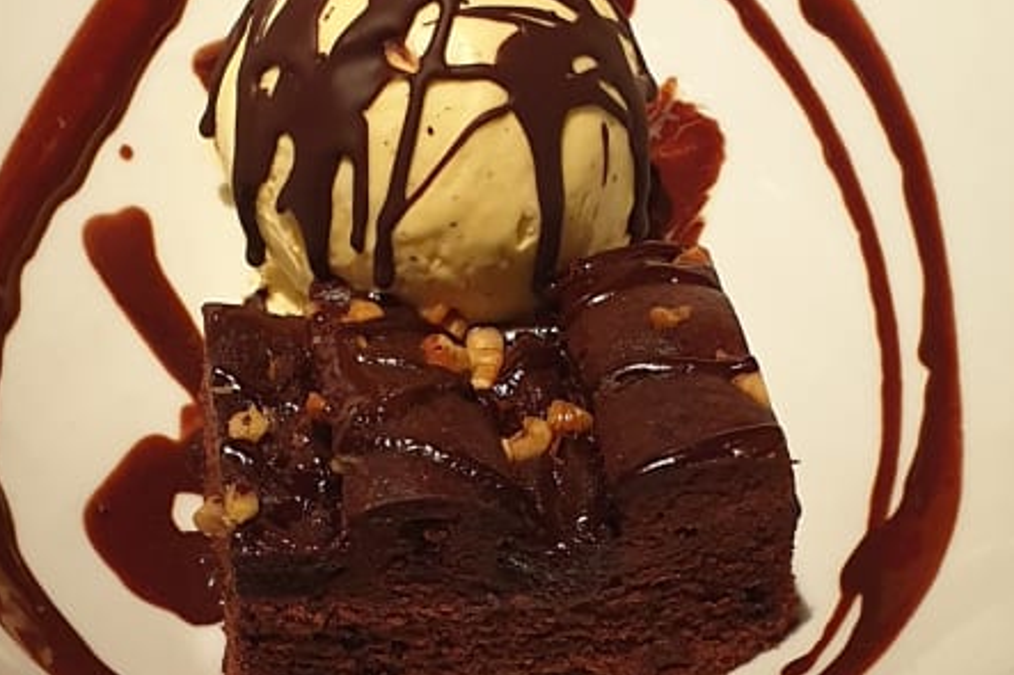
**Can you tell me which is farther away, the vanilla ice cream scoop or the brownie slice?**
The vanilla ice cream scoop.

